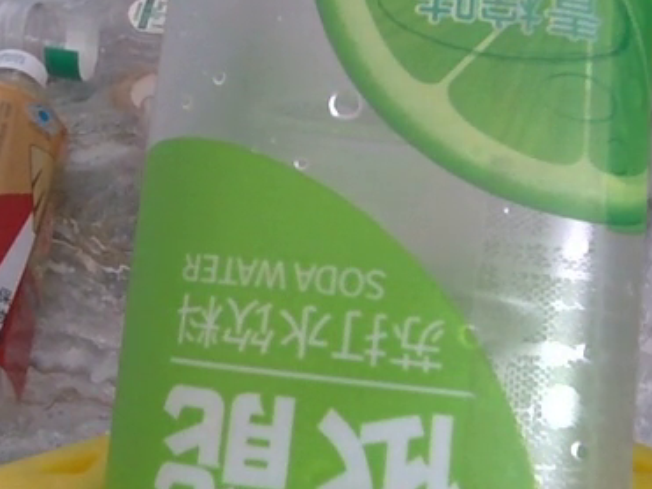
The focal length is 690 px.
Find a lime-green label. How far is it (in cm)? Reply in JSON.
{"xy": [320, 467], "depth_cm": 5.6}
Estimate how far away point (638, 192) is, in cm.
6.4
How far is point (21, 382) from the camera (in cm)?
28.2
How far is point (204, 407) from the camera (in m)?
0.058
